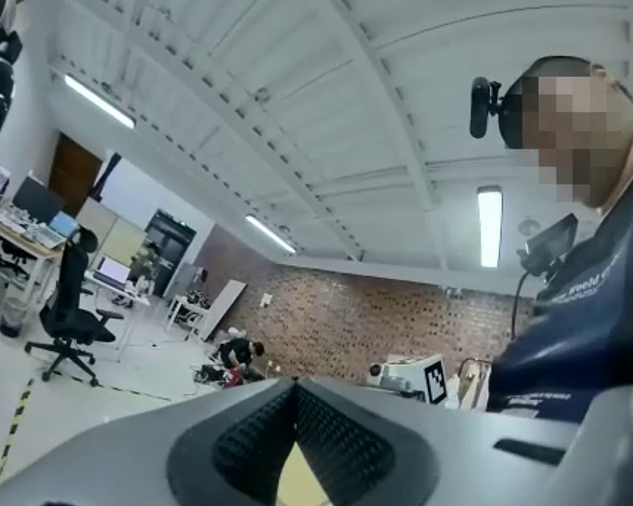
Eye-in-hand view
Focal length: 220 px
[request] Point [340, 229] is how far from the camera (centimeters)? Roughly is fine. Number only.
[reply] 365
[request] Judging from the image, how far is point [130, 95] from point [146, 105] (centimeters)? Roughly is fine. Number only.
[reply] 31
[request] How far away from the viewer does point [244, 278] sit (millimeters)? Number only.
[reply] 5894
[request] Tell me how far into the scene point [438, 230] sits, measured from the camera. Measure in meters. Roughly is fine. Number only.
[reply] 2.49
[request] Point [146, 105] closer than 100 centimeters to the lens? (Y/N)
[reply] N
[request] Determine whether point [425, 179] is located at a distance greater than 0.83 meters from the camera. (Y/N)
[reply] Y
